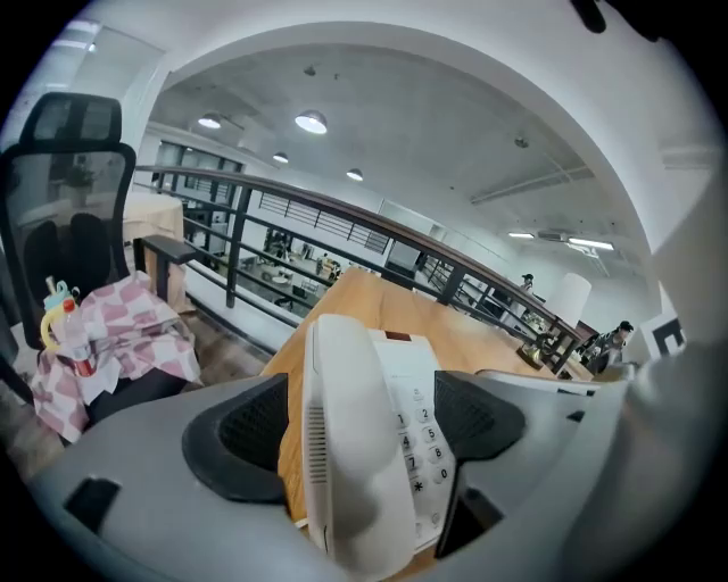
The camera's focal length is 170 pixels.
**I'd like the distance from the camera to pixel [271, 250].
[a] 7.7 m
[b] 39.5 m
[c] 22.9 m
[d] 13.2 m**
a

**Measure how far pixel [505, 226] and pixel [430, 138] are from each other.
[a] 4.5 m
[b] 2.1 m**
a

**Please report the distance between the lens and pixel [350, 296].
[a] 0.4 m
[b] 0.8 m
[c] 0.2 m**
a

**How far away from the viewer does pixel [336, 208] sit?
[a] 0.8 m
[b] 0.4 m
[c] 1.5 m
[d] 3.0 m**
a

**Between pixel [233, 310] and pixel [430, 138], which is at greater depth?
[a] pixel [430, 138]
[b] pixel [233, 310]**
a

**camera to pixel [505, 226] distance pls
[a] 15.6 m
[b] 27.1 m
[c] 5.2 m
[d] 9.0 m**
c

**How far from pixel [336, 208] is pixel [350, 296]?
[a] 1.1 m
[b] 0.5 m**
b

